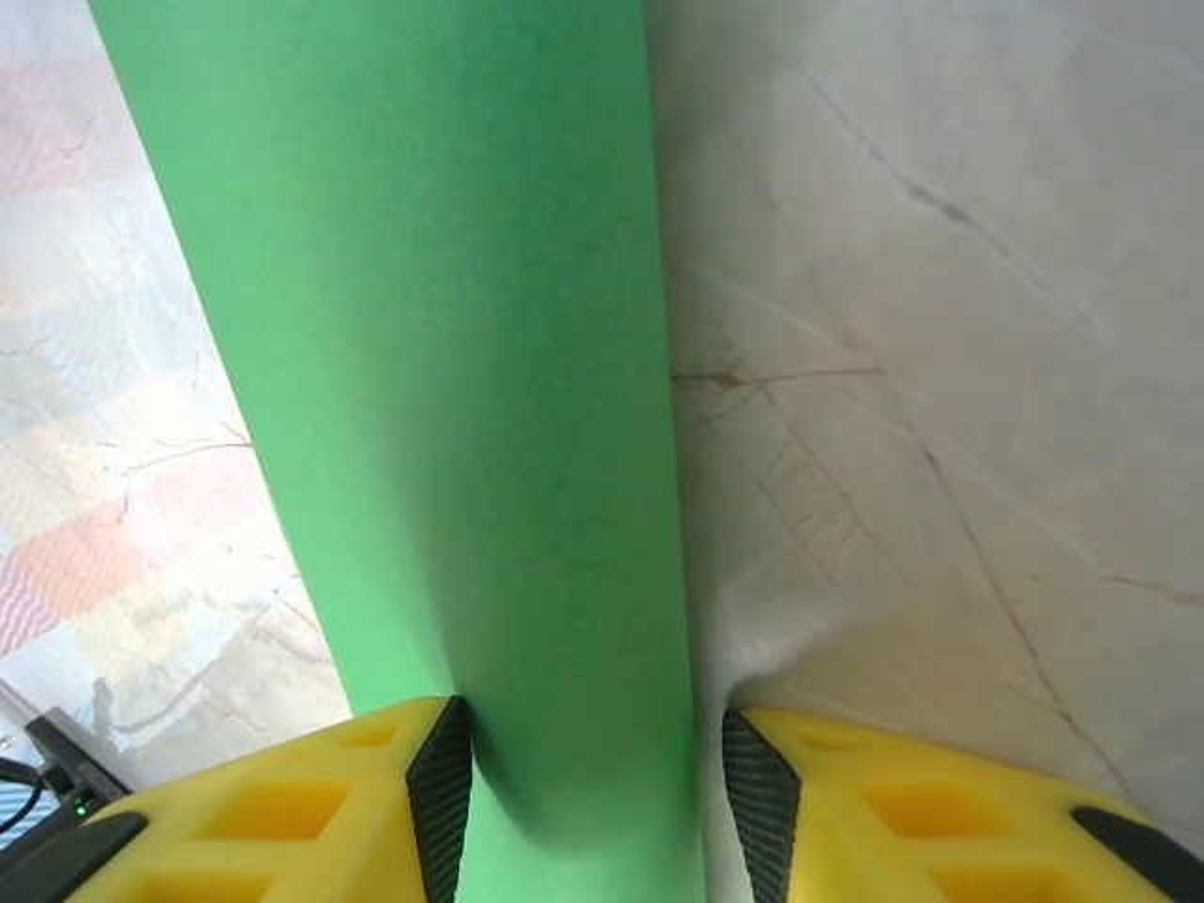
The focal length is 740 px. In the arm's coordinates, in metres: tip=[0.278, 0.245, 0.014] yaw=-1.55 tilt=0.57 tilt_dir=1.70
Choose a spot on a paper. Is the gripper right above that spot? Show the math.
Paper: at (452, 377)
Spot straight below the gripper: (605, 732)
Offset right in the picture ≈ -0.016 m
Offset up in the picture ≈ 0.046 m
Picture right, in the arm's axes = (cos(yaw), sin(yaw)) = (cos(-1.55), sin(-1.55)) = (0.021, -1.000)
Picture up, in the arm's axes = (-sin(yaw), cos(yaw)) = (1.000, 0.021)
Move = offset right * picture right + offset up * picture up = -0.016 * (0.021, -1.000) + 0.046 * (1.000, 0.021) = (0.046, 0.017) m
New position = tip + move = (0.278, 0.245) + (0.046, 0.017) = (0.324, 0.262) m
Length of the move = sqrt(0.046^2 + 0.017^2) = 0.049 m
Lined up (within 0.02 m)? 0.049 >= 0.02, so no
